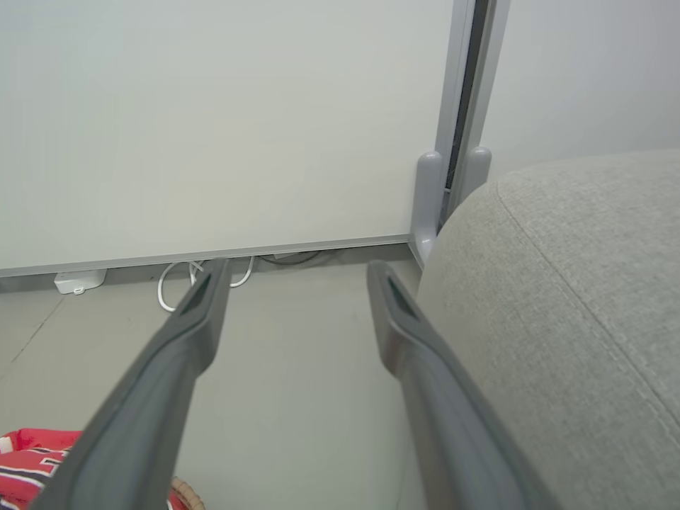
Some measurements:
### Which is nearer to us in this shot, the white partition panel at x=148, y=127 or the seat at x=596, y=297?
The seat.

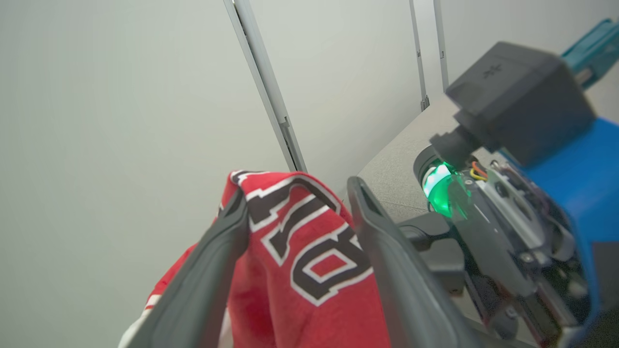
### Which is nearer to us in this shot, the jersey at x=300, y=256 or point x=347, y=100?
The jersey at x=300, y=256.

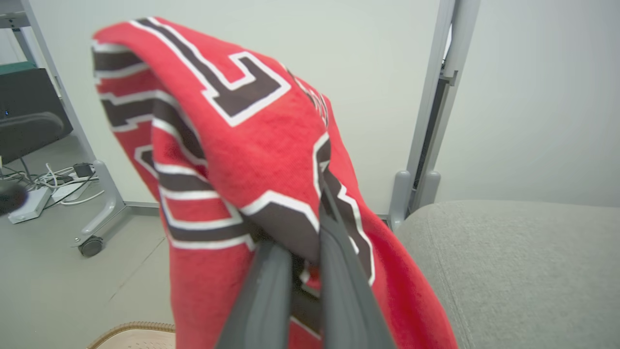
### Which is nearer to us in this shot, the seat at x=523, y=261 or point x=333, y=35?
The seat at x=523, y=261.

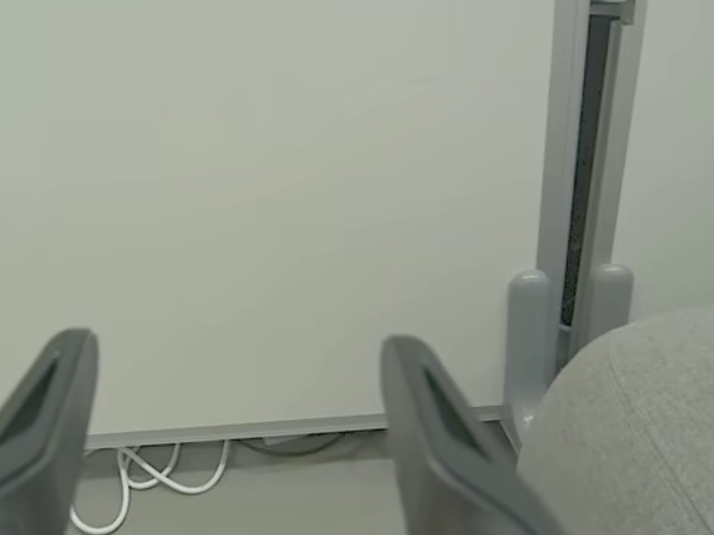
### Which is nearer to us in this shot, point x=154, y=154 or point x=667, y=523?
Point x=667, y=523.

